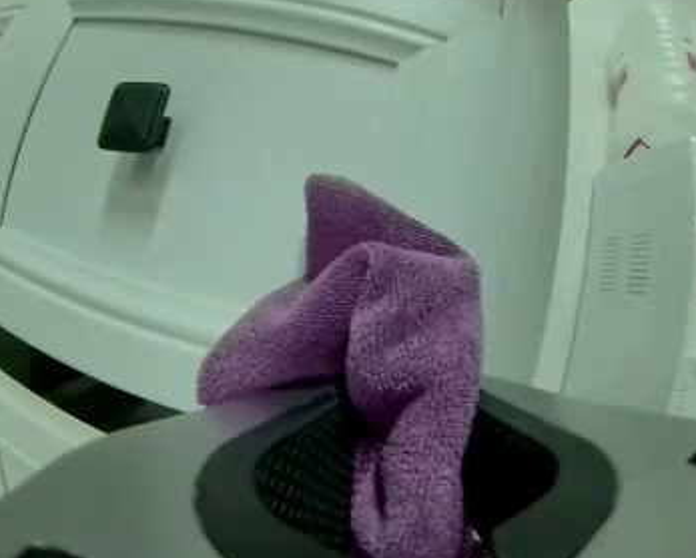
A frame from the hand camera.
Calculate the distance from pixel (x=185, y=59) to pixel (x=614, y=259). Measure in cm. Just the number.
72.4
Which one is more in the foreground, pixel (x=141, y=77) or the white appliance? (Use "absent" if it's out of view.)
pixel (x=141, y=77)
